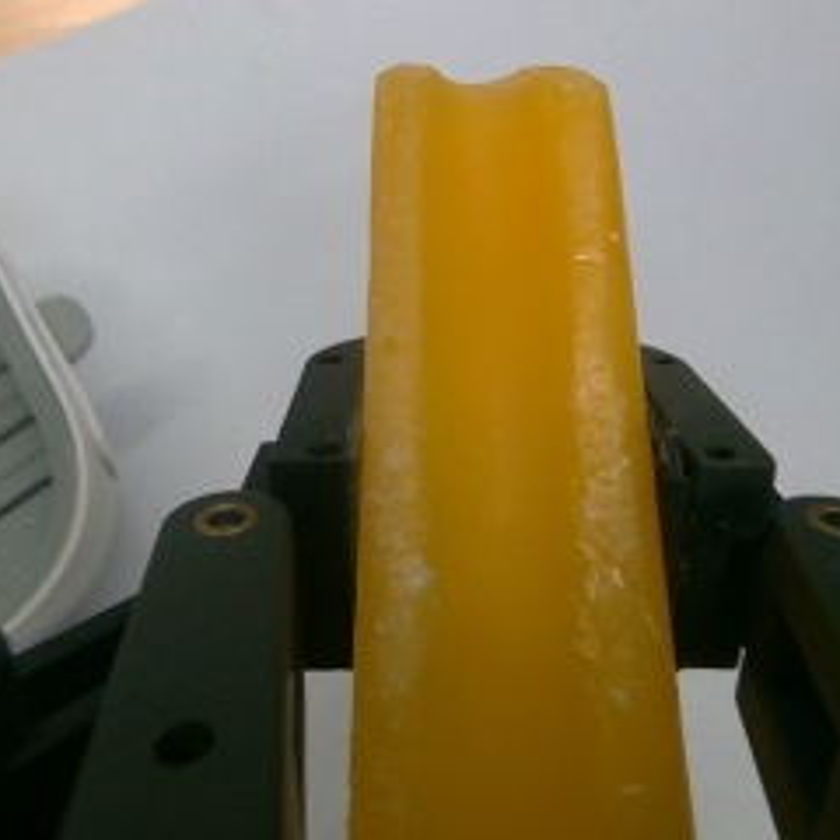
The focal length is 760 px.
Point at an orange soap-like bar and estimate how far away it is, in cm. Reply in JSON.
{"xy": [516, 691], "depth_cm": 7.2}
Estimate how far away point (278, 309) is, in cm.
24.3
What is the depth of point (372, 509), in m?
0.079
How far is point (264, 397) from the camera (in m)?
0.231
